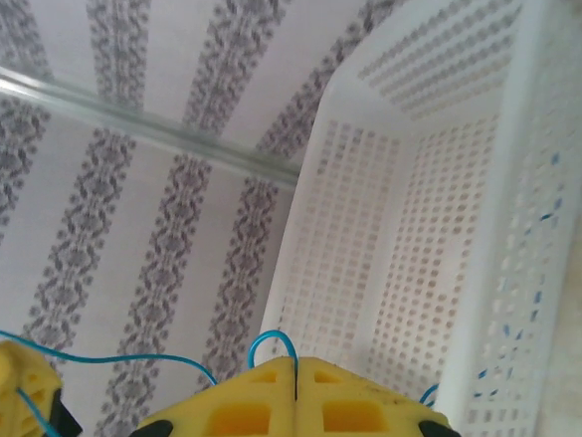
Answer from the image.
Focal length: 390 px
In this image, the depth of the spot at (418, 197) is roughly 380 mm.
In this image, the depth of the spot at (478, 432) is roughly 176 mm.
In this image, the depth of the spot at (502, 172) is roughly 163 mm.
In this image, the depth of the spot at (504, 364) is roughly 185 mm.
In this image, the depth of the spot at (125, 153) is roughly 670 mm.
